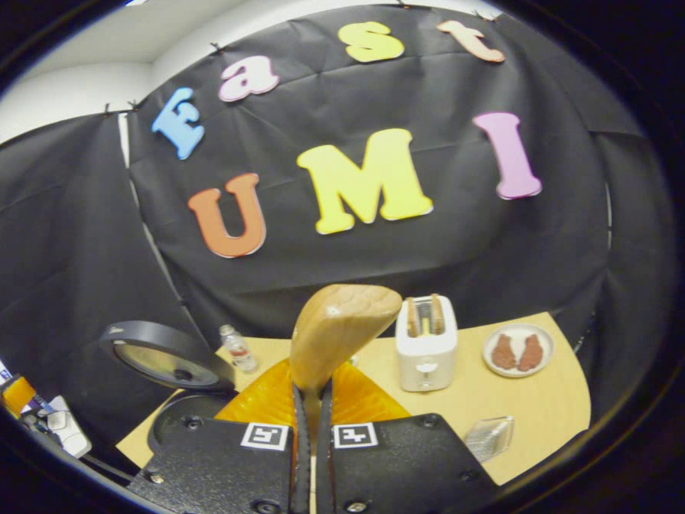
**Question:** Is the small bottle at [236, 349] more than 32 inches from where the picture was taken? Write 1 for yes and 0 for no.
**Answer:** 0

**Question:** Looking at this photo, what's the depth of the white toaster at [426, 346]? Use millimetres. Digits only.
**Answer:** 462

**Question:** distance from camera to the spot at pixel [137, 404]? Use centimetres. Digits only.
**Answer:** 69.8

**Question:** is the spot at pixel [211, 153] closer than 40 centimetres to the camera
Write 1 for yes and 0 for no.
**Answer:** 0

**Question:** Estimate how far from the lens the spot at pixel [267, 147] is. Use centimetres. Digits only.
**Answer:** 74.2

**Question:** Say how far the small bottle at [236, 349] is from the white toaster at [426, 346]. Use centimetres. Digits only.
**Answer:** 51.5

